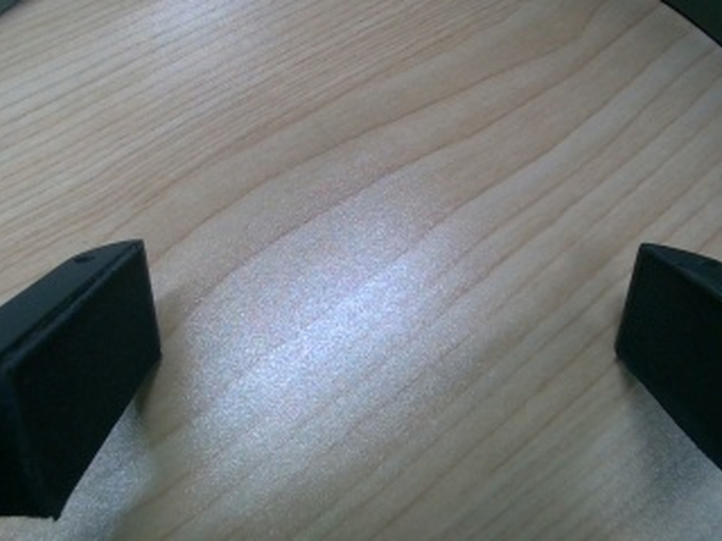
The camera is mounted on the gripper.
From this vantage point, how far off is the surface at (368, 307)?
10.0 centimetres, roughly.
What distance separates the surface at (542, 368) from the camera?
I'd estimate 9.6 centimetres.
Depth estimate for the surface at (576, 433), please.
9.2 centimetres from the camera.
